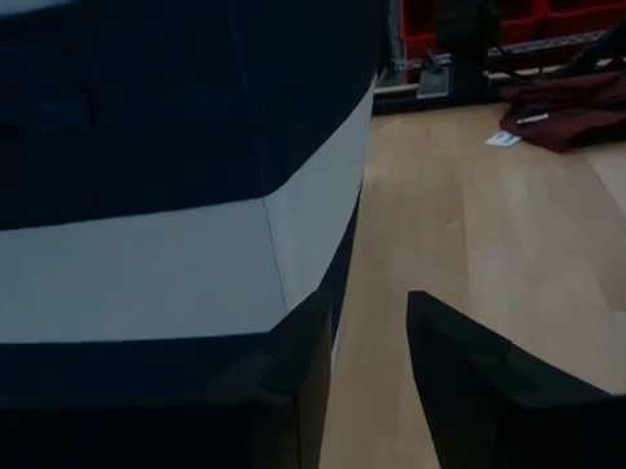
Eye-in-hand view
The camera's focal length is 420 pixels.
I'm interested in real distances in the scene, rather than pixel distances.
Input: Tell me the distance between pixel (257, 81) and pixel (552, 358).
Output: 23.7cm
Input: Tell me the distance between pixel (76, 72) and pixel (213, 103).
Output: 3.9cm
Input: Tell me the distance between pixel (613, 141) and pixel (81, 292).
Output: 54.7cm
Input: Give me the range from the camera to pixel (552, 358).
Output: 24.9cm
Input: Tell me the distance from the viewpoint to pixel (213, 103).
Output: 12.6cm
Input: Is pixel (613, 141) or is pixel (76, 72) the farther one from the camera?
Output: Pixel (613, 141)
